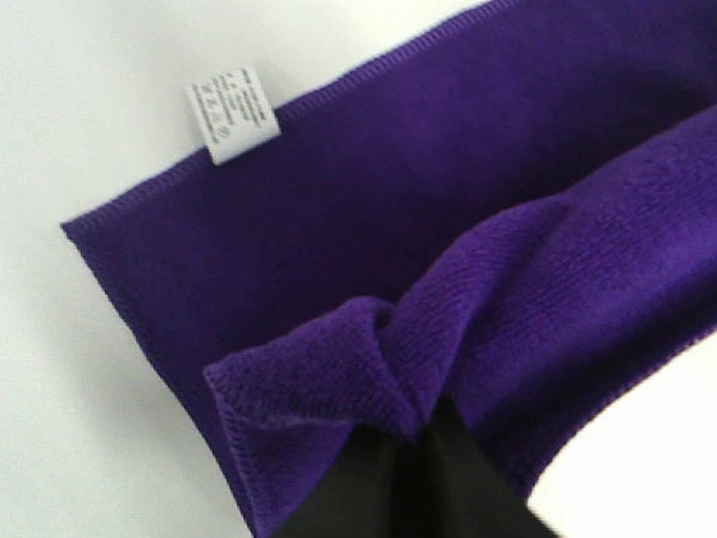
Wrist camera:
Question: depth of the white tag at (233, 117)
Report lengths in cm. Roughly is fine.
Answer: 23

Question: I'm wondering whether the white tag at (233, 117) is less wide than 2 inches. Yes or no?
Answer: yes

